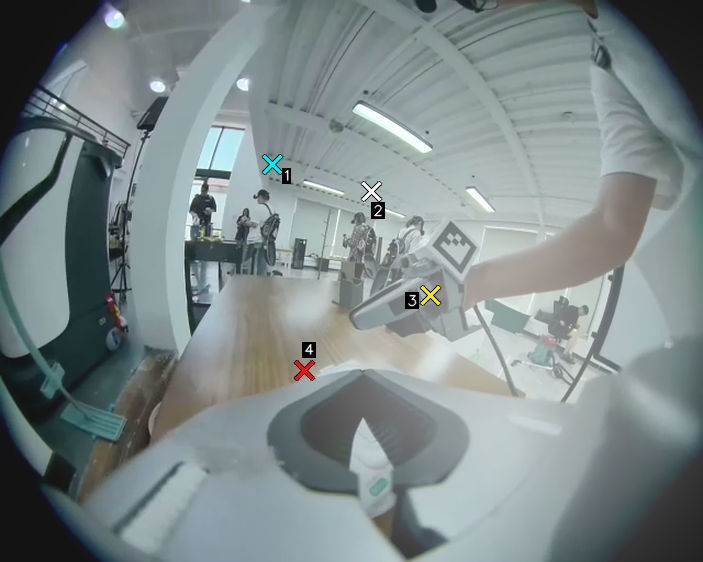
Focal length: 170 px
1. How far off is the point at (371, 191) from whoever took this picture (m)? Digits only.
4.41
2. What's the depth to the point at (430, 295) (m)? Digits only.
0.19
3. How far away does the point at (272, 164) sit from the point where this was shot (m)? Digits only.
3.41
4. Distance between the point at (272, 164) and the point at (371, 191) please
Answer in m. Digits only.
2.77
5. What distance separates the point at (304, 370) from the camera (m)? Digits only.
0.26
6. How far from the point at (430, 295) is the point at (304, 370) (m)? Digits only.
0.23
